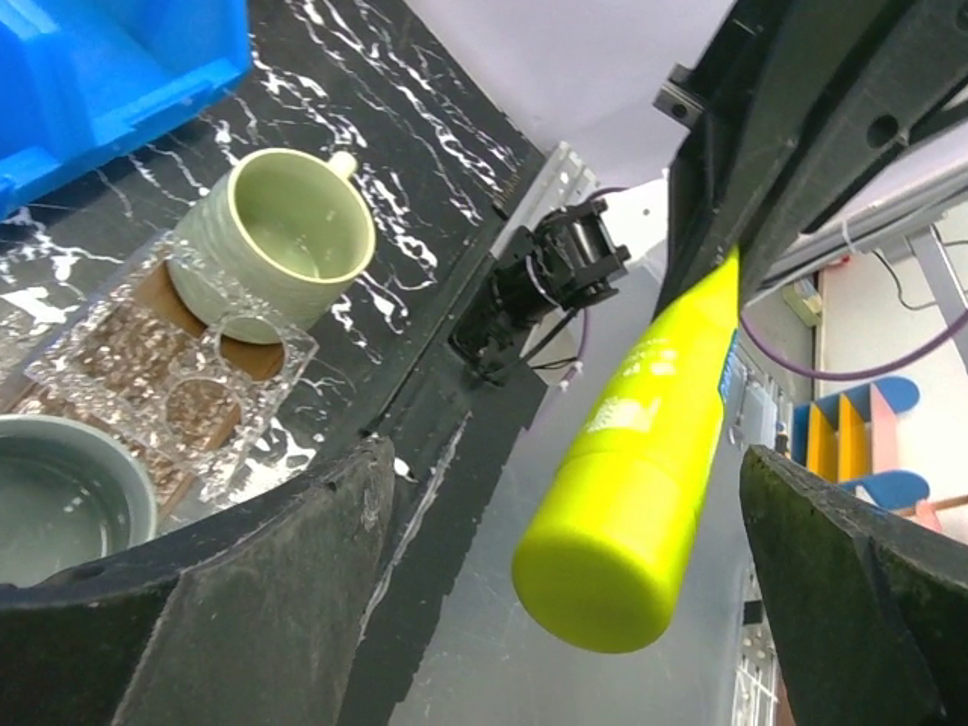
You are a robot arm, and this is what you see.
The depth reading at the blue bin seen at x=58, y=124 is 343 mm.
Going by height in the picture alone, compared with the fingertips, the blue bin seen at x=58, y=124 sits higher.
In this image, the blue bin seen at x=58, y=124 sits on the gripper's left.
